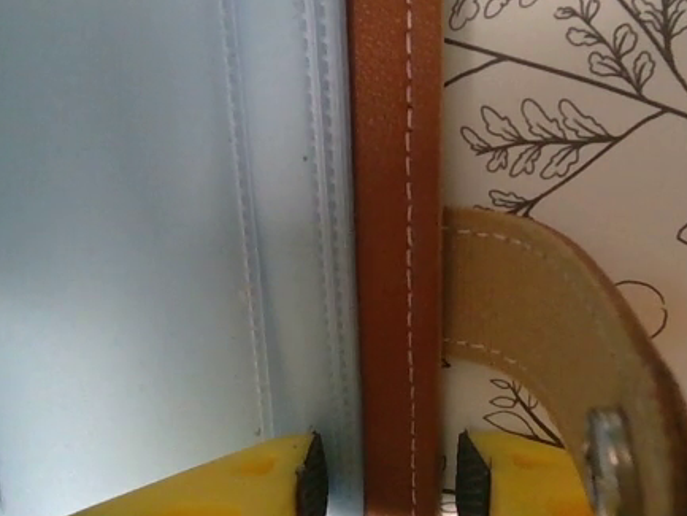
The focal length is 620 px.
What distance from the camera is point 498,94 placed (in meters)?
0.076

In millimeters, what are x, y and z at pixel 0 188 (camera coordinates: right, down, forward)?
(-49, -10, 91)

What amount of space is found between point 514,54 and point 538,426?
0.168 ft

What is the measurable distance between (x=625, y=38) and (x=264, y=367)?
6.4cm

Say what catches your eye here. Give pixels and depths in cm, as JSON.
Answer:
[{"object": "tan strap", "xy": [564, 334], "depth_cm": 7.3}]

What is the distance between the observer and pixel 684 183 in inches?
2.85

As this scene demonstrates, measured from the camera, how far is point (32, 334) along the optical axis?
0.100 metres

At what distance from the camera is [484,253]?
0.263 ft

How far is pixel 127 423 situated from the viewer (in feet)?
0.333

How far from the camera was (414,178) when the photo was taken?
0.252 feet

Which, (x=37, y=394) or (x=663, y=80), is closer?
(x=663, y=80)

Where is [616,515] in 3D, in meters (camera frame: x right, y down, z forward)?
(0.027, 0.025, 0.061)

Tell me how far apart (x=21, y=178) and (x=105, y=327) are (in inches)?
0.96

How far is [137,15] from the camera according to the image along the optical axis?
76 mm

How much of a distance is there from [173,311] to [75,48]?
0.124 feet

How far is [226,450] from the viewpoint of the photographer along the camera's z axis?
99 millimetres

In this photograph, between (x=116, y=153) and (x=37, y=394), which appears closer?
(x=116, y=153)
